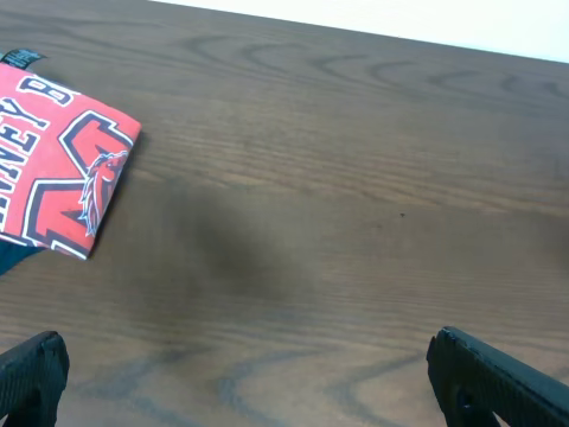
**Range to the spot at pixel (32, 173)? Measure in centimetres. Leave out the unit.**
31.6

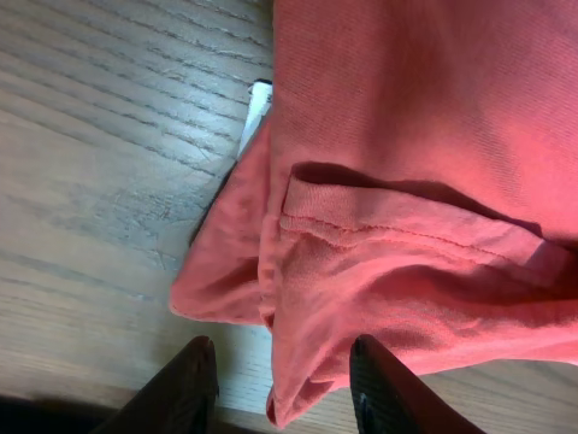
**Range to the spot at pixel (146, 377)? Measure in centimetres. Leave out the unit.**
23.4

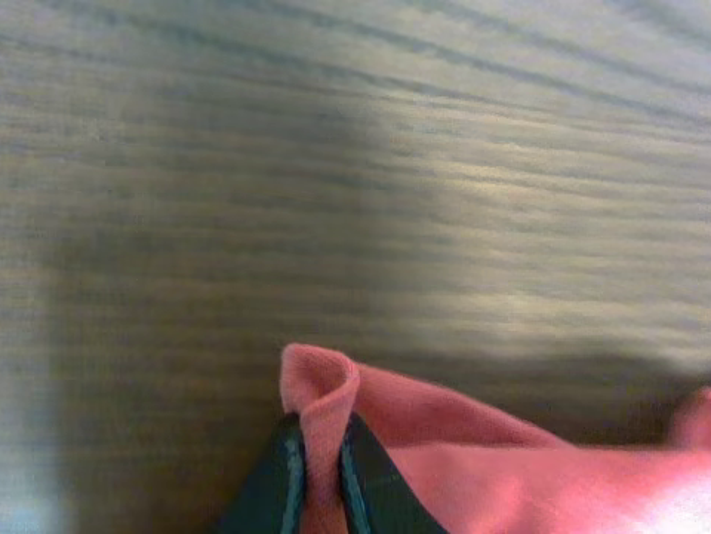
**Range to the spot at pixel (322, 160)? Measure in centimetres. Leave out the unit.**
12.8

